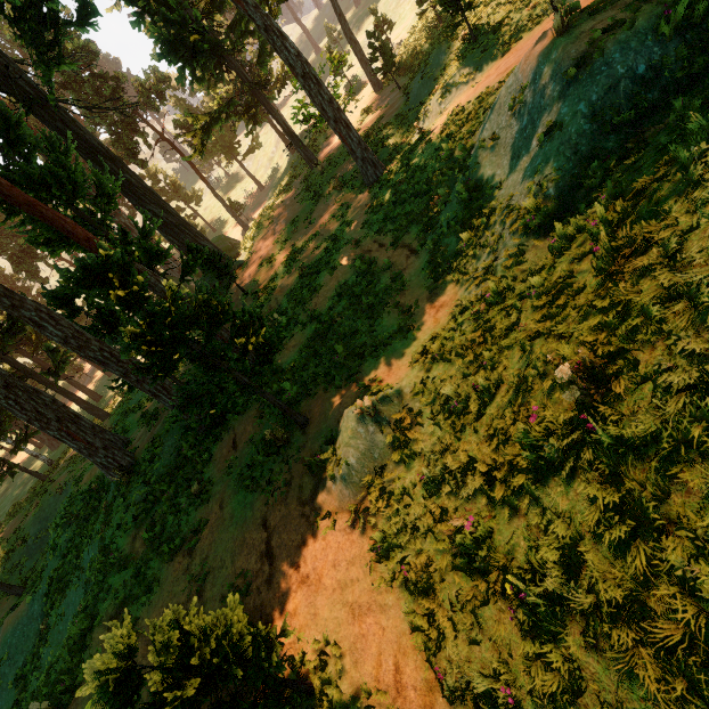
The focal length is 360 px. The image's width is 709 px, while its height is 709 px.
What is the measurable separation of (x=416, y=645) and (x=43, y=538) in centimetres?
2527

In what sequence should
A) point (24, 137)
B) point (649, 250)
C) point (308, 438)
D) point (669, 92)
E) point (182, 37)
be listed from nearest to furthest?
point (649, 250) → point (669, 92) → point (308, 438) → point (24, 137) → point (182, 37)

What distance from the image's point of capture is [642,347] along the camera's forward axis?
348 cm

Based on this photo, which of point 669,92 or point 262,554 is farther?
point 262,554

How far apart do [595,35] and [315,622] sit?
11.8 metres

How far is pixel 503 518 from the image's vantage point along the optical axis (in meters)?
4.98

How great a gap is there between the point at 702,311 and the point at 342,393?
24.5 feet

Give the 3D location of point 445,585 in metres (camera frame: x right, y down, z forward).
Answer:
(1.36, 3.46, 5.49)

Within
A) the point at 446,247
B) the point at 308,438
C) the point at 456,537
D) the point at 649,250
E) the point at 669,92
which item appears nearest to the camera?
the point at 649,250

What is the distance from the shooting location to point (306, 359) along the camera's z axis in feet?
39.7

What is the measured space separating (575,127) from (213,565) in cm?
1209

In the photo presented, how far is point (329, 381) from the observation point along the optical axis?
34.0ft

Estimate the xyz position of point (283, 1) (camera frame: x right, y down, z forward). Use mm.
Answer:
(-4156, -20597, 21152)

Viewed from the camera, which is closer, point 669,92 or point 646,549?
point 646,549

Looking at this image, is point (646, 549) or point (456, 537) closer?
point (646, 549)

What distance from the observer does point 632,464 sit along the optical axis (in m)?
3.17

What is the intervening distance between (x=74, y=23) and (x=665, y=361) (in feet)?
85.7

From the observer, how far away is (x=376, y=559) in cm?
649

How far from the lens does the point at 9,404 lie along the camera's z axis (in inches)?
462

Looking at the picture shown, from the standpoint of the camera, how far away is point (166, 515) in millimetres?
11170

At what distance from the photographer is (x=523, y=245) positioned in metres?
7.14

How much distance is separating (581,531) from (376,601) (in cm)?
394

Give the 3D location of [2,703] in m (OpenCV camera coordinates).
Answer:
(-14.30, 14.20, 14.98)
